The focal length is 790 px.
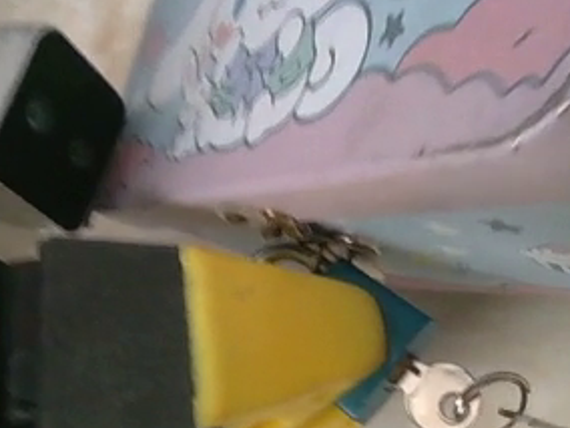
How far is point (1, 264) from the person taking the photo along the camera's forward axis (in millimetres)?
169

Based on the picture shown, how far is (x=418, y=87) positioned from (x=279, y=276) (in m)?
0.052

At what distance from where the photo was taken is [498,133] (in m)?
0.091

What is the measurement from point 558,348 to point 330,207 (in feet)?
0.298

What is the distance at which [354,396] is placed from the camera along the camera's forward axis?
14.7 centimetres

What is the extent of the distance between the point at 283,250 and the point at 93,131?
0.072m

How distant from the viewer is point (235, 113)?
156 millimetres

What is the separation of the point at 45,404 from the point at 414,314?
70 millimetres

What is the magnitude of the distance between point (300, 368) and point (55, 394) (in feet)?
0.146

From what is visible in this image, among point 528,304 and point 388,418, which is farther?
point 388,418

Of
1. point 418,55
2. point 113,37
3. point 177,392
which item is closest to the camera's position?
point 418,55

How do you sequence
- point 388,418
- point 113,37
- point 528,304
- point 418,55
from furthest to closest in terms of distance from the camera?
1. point 113,37
2. point 388,418
3. point 528,304
4. point 418,55

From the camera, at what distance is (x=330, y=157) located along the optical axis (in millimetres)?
121

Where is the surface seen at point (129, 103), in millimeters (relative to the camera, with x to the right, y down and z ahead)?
(-43, -30, 219)

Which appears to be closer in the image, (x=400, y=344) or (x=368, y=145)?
(x=368, y=145)

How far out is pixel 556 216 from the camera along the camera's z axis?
10.6cm

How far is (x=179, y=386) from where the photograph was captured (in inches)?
5.27

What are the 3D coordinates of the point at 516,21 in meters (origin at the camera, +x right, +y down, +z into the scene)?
(0.027, -0.022, 0.093)

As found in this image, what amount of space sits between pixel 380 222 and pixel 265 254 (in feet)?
0.138

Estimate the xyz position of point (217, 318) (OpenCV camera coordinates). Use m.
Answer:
(-0.012, 0.018, 0.138)

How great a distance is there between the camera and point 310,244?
0.518ft

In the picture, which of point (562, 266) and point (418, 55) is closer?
point (418, 55)

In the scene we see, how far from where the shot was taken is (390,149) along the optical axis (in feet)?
0.356
